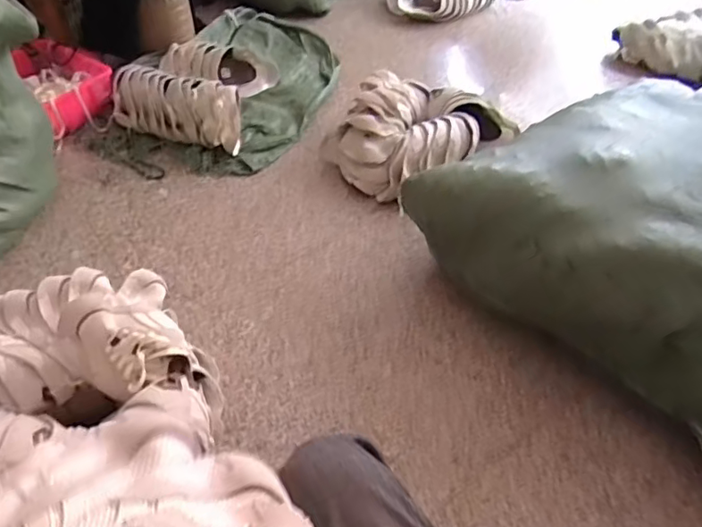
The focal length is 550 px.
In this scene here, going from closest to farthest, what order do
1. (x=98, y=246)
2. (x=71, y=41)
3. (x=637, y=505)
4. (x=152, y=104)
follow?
(x=637, y=505) < (x=98, y=246) < (x=152, y=104) < (x=71, y=41)

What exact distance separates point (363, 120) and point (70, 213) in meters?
0.792

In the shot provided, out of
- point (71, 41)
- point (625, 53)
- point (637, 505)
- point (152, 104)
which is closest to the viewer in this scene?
point (637, 505)

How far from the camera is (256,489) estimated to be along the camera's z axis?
369mm

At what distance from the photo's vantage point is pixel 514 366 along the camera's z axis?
110.9 centimetres

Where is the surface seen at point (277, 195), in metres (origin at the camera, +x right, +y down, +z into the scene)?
(-0.195, -0.180, 1.458)

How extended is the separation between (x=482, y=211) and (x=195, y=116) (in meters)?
0.884

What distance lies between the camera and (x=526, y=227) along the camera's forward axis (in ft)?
3.340

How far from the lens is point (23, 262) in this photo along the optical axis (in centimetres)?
125.5

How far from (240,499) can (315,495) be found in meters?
0.110

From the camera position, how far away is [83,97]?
5.198 feet

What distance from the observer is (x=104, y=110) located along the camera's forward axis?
1.619m

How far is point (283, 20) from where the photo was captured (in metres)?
2.219

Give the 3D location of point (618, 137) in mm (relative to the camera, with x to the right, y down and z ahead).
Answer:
(573, -271, 1183)

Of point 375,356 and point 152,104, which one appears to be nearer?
point 375,356

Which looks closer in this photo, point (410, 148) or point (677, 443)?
point (677, 443)

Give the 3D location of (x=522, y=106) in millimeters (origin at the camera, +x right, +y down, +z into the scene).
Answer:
(609, -555, 1954)

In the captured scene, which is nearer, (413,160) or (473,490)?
(473,490)

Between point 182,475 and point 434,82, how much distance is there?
1862 millimetres

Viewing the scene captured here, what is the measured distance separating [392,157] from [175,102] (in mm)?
630

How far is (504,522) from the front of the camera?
0.894 m

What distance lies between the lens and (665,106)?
1302 millimetres

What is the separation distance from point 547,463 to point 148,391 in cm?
68.2
